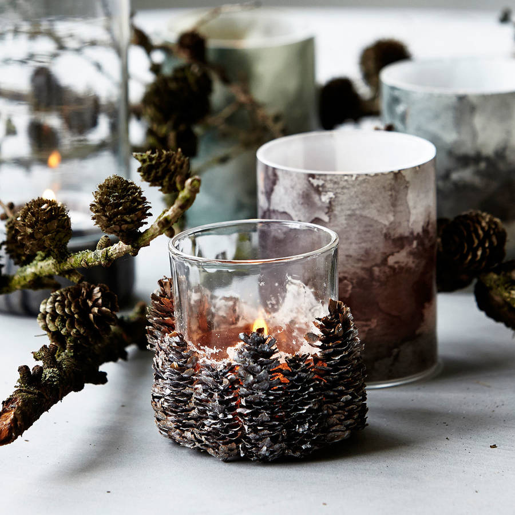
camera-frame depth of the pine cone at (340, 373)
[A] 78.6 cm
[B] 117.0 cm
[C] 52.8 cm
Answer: [C] 52.8 cm
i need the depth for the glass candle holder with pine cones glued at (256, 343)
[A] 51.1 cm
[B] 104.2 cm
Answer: [A] 51.1 cm
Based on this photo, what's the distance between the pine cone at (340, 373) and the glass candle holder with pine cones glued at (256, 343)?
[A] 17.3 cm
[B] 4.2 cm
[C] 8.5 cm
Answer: [B] 4.2 cm
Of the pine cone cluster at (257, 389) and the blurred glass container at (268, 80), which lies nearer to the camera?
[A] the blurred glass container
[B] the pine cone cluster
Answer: [B] the pine cone cluster
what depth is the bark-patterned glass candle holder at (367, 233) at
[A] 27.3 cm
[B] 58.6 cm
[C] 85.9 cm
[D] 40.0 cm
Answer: [B] 58.6 cm
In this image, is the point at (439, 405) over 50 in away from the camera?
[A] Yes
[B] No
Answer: [B] No
